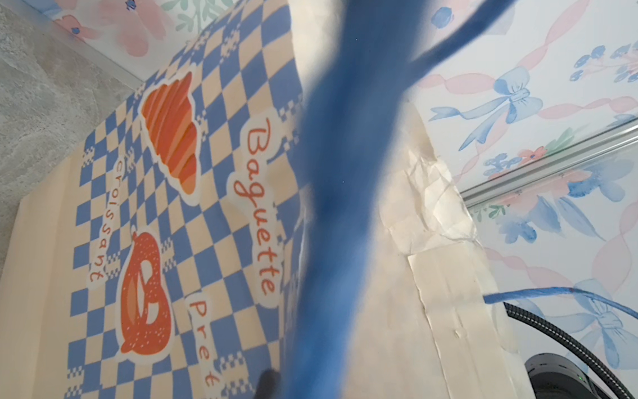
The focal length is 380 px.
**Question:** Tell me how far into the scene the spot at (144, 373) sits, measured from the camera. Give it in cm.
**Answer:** 15.2 centimeters

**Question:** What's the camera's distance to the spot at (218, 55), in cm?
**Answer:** 15.3 centimeters

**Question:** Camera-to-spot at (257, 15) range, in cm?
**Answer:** 14.0 centimeters

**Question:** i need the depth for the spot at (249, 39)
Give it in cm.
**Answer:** 14.0 centimeters

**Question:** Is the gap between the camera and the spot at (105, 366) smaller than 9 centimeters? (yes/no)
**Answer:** No

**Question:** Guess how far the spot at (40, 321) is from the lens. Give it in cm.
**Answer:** 20.4 centimeters

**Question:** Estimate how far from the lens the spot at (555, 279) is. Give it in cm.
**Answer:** 78.5 centimeters

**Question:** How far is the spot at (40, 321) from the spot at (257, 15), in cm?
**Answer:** 19.7 centimeters

